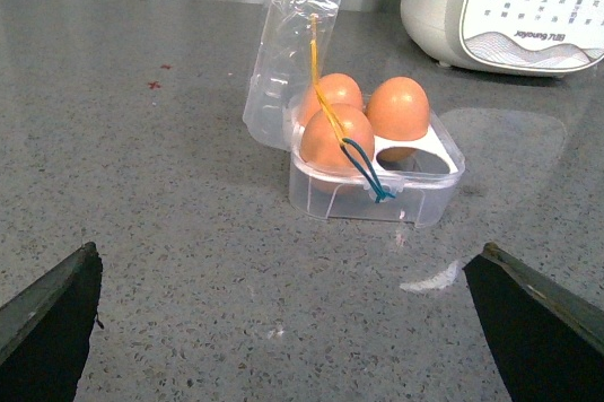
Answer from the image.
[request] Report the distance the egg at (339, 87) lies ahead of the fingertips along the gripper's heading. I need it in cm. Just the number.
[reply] 19.5
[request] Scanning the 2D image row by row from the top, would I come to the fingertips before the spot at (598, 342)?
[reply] yes
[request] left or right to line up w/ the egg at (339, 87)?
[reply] right
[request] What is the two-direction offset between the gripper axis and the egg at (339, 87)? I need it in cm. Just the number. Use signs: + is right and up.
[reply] [5.2, -3.1]
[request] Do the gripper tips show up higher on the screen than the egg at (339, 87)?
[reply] no
